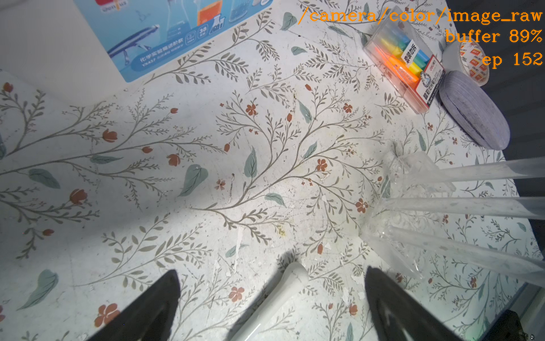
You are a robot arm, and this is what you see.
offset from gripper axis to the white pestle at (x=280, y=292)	0.9 cm right / 9.6 cm down
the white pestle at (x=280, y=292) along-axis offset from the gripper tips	5.7 cm
